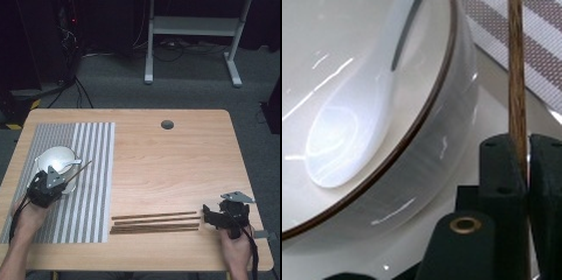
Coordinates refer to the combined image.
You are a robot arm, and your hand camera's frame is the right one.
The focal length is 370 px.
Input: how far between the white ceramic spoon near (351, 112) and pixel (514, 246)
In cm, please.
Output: Measured point to point, the white ceramic spoon near (351, 112) and pixel (514, 246) are 10.0 cm apart.
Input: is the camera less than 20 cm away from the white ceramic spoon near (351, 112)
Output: yes
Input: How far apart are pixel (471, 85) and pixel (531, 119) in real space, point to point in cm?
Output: The distance from pixel (471, 85) to pixel (531, 119) is 4.7 cm.
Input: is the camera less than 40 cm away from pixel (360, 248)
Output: yes
